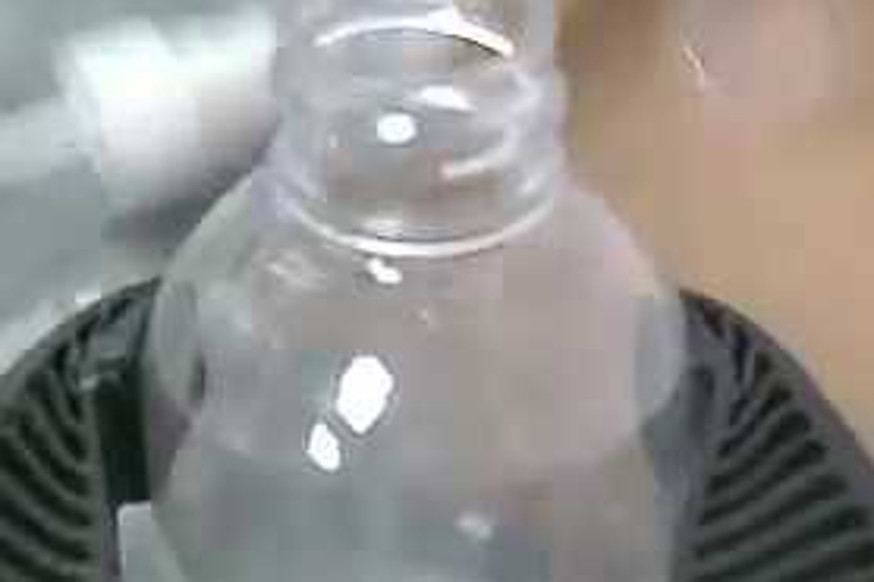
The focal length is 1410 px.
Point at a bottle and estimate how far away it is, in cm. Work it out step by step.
Position in the image: (422, 419)
Opposite edges: (154, 410), (685, 391)
Apparent size = sqrt((685 - 154)^2 + (410 - 391)^2) = 531 px
Actual size: about 4.3 cm
Depth = focal length * actual size / apparent size = 1410 * 4.3 / 531 = 11.4 cm
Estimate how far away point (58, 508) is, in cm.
10.3
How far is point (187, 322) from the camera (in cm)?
11.8
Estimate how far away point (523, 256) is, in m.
0.11
